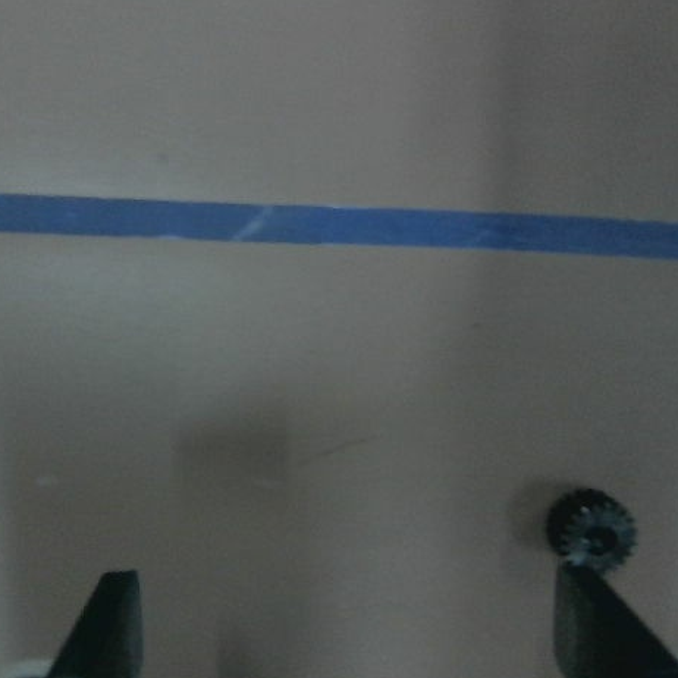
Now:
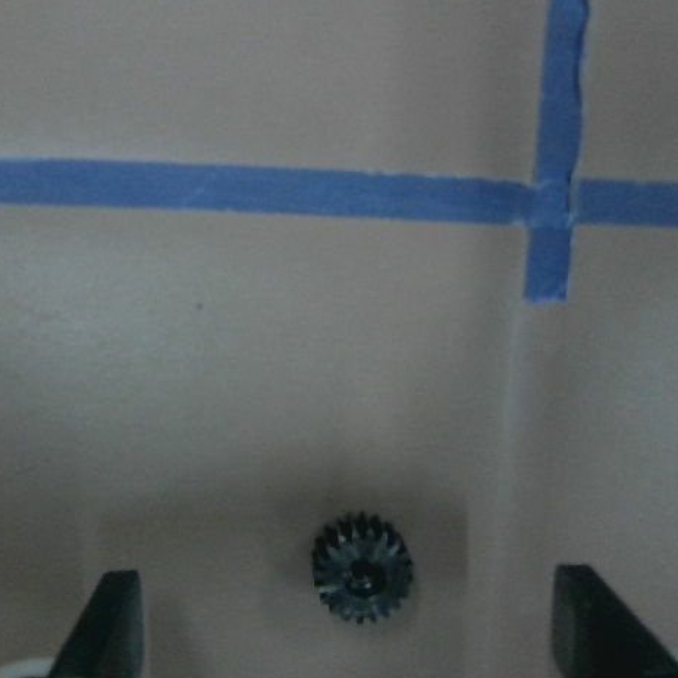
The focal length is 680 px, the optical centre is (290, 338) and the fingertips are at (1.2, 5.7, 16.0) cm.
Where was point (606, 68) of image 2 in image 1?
out of view
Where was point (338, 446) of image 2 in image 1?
[575, 436]
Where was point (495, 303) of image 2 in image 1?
out of view
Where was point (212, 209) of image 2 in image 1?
[494, 247]
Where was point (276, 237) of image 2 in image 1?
[541, 270]
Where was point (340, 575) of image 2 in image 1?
[580, 538]
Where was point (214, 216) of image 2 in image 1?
[496, 253]
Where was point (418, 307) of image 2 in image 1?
[649, 327]
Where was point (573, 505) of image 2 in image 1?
out of view
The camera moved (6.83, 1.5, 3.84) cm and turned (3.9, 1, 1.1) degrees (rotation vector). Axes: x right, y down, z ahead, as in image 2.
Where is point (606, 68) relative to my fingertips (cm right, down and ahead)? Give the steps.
Same point in image 1: out of view, so can't triangulate
Depth by eye ≈ 14.8 cm
Right of the camera = (x - centre x) * depth / focal length = (606 - 290) * 14.8 / 680 = 6.9 cm
Down from the camera = (y - centre y) * depth / focal length = (68 - 338) * 14.8 / 680 = -5.9 cm
Offset = (right, down, depth) - fingertips = (6.9, -5.9, 14.8) - (1.2, 5.7, 16.0) = (5.7, -11.6, -1.2) cm
Is that point where the fingertips would close? no
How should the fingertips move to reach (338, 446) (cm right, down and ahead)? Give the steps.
Same point in image 1: (575, 436)
Lens distortion: small
With the camera's turn undone = (575, 436) rotated by (-3.9, -1, -1.1) degrees = (567, 477)
Parallax in x = 567 - 338 = 229 px
Pixels from centre = 567 - 290 = 277 px
Depth = (focal length * move right - pixels from centre * move ahead) / parallax = (680 * 6.83 - 277 * 3.84) / 229 = (4644.4 - 1063.68) / 229 = 3580.72 / 229 = 15.6 cm
Right of the camera = (x - centre x) * depth / focal length = (338 - 290) * 15.6 / 680 = 1.1 cm
Down from the camera = (y - centre y) * depth / focal length = (446 - 338) * 15.6 / 680 = 2.5 cm
Offset = (right, down, depth) - fingertips = (1.1, 2.5, 15.6) - (1.2, 5.7, 16.0) = (-0.1, -3.2, -0.4) cm
Is that point where the fingertips would close? no
